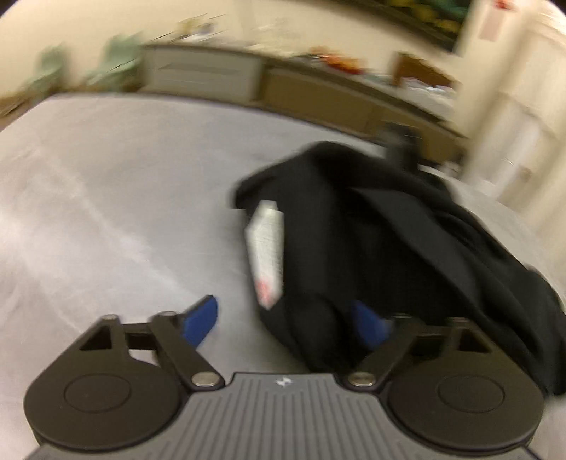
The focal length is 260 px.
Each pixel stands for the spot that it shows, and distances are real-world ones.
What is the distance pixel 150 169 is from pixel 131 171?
0.02 m

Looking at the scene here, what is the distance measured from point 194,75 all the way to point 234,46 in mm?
249

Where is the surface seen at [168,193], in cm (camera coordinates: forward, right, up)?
(23.3, -11.2, 4.3)

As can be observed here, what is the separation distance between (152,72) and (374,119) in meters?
1.19

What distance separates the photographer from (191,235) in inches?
8.18

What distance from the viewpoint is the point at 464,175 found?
148.6cm

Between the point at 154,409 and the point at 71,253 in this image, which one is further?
the point at 71,253

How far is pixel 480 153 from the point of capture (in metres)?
1.33

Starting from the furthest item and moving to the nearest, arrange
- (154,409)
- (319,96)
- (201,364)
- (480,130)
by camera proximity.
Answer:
(480,130) > (319,96) > (201,364) > (154,409)

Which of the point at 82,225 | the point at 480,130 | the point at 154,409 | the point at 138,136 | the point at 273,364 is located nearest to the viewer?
the point at 154,409

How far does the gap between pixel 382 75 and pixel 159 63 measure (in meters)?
1.25

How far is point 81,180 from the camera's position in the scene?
214 mm

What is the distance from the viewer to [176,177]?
252 mm

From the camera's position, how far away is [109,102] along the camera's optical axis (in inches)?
13.65

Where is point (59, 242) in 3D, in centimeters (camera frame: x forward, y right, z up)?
(16.3, -19.3, -0.3)

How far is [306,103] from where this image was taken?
1156 millimetres

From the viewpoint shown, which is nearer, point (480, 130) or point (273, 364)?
point (273, 364)

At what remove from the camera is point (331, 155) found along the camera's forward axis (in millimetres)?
182

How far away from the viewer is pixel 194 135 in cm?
31.5

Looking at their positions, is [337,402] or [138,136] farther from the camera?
[138,136]

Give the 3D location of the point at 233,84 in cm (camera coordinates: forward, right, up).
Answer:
(111.6, -25.2, 75.7)

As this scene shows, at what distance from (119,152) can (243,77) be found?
1073 mm

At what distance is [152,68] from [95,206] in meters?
1.30
